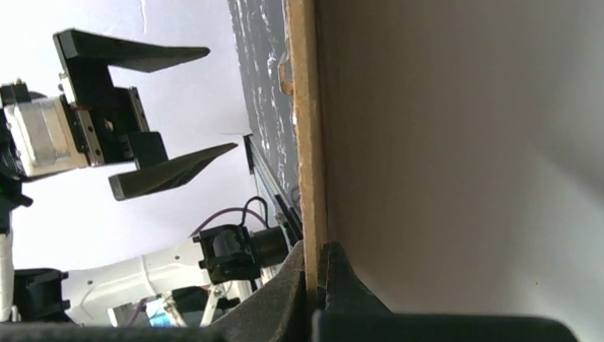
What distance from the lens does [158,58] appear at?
1.385ft

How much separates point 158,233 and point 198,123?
0.276m

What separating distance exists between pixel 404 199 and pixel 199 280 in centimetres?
46.7

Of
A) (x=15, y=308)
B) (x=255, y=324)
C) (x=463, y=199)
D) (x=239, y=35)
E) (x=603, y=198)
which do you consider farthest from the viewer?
(x=239, y=35)

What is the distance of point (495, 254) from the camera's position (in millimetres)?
215

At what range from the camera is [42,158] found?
0.330 m

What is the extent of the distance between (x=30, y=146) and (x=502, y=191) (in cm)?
31.0

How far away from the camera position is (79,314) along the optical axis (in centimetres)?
62.4

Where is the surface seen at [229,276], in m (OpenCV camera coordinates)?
(-0.109, 0.161, 0.673)

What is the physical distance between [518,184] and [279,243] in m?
0.545

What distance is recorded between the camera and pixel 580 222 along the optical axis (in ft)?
0.523

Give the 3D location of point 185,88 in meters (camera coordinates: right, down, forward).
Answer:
(-0.220, -0.155, 0.872)

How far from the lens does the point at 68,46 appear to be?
1.222 feet

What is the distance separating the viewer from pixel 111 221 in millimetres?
953

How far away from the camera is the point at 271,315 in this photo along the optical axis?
0.081 m

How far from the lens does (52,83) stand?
800mm

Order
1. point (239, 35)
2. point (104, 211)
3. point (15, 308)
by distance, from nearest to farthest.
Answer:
point (15, 308)
point (239, 35)
point (104, 211)

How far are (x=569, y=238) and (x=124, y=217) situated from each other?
93.0 cm

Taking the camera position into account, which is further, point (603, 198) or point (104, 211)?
point (104, 211)

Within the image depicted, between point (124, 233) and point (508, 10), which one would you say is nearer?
point (508, 10)

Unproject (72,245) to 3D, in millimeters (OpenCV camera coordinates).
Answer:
(-475, 156, 949)

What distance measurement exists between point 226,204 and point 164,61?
62.6 cm

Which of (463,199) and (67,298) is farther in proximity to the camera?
(67,298)
